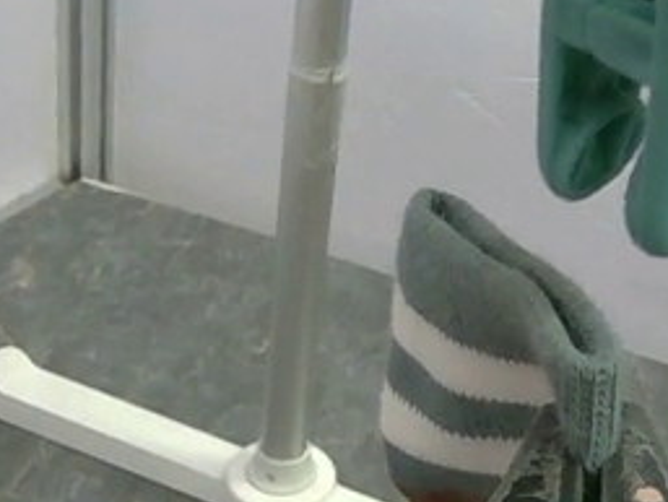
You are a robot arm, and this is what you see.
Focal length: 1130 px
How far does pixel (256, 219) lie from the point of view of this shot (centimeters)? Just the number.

94.5

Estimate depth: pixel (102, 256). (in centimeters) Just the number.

84.5

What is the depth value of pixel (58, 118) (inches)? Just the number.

37.3

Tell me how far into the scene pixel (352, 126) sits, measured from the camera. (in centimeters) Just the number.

86.8

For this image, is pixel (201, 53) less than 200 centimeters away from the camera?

yes

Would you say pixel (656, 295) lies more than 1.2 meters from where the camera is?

no

